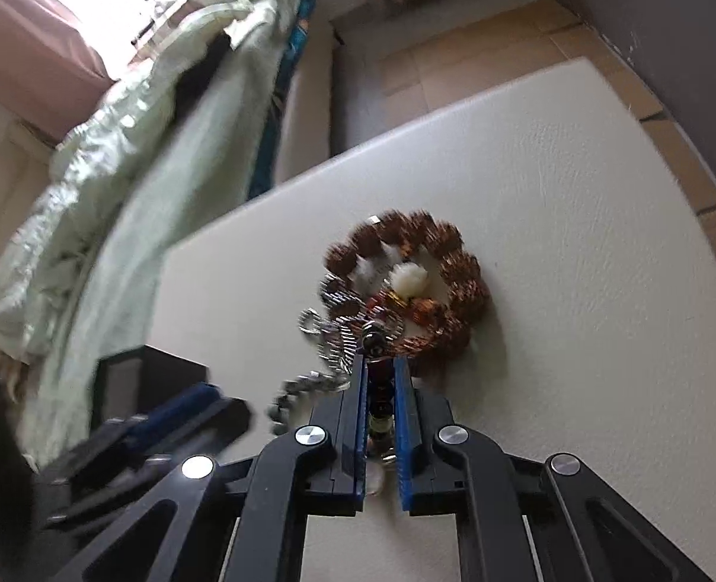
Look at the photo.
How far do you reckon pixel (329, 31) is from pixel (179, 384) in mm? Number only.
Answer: 1480
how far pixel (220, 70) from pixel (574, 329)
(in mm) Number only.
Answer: 804
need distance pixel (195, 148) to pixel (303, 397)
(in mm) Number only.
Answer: 468
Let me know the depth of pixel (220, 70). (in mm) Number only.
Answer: 640
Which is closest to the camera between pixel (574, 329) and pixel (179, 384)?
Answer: pixel (574, 329)
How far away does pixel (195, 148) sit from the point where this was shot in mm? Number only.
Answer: 502
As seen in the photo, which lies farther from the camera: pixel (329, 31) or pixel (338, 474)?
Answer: pixel (329, 31)
